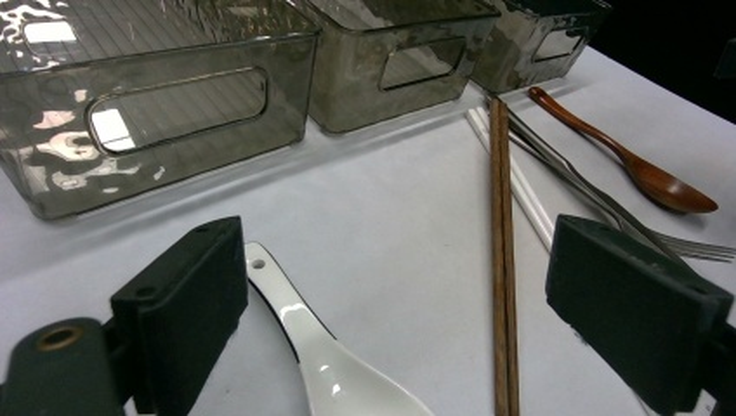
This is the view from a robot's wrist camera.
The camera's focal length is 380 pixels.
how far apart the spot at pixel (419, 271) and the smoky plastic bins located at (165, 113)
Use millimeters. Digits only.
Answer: 150
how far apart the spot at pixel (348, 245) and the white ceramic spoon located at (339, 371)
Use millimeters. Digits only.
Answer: 69
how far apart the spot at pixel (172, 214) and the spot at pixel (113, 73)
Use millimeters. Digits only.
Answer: 74
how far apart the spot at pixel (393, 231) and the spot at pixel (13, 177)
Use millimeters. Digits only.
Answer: 179
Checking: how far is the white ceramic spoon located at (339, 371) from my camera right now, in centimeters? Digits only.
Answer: 16.1
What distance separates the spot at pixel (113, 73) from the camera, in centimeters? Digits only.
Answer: 14.9
